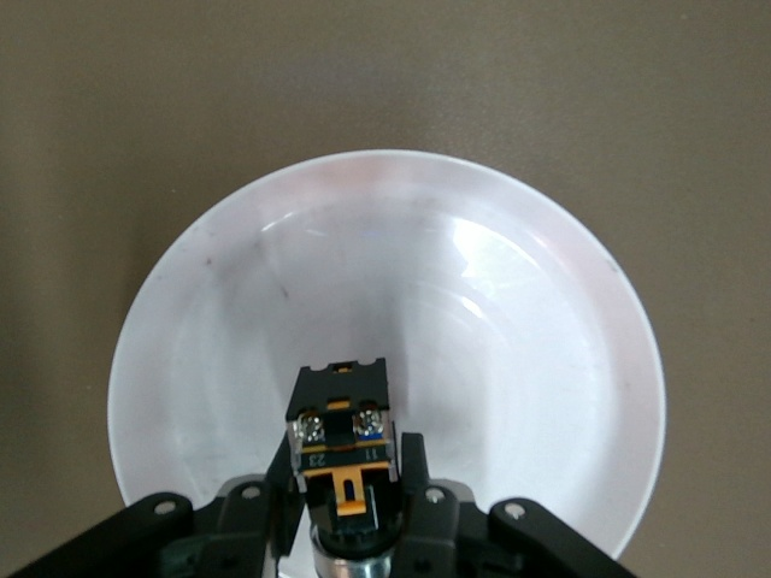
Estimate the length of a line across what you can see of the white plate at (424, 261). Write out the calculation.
True size ≈ 17.5 cm
Edge pixels: (131, 312), (660, 369)
Size in the image = √((660 − 131)² + (369 − 312)²) = 532 px
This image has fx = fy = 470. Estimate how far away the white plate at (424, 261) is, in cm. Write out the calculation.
Distance = focal length × true size ÷ size in the image = 470 × 17.5 ÷ 532 = 15.5 cm
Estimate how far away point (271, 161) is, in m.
0.158
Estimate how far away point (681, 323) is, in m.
0.168
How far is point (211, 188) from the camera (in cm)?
15.9
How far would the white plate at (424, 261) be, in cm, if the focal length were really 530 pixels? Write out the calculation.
Distance = focal length × true size ÷ size in the image = 530 × 17.5 ÷ 532 = 17.4 cm
